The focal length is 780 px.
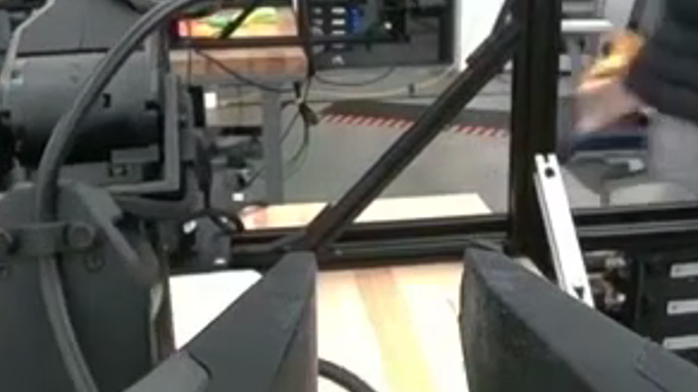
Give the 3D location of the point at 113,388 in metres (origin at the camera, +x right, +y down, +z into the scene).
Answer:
(-0.071, 0.058, 0.233)

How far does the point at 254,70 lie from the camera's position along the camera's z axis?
2094mm

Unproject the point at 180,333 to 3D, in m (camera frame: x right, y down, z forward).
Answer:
(-0.143, 0.116, 0.656)

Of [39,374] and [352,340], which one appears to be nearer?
[39,374]

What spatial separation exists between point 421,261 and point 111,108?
21.83 inches

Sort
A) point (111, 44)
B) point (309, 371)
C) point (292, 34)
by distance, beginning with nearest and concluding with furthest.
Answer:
point (309, 371) < point (111, 44) < point (292, 34)

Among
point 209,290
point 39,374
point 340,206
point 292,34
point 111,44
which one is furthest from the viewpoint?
point 292,34

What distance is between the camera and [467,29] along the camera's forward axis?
527.0 centimetres

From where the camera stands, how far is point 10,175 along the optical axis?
0.296 metres

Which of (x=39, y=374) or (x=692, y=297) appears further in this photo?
(x=692, y=297)

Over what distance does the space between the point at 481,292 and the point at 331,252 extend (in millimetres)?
715

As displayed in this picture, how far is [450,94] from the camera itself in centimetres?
76.9

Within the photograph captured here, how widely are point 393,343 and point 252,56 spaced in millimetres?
1538

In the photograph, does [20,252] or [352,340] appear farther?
[352,340]

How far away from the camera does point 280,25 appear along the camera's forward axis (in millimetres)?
2352

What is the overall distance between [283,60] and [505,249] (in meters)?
1.386

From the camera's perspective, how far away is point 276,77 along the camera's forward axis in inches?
83.14

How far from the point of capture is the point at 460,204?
0.937 metres

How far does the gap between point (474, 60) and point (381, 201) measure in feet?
0.815

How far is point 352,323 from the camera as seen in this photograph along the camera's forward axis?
0.697m

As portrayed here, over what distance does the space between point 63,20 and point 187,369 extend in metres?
0.293

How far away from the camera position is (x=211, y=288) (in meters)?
0.728

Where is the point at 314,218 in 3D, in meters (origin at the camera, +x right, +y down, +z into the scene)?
(-0.038, 0.023, 0.827)
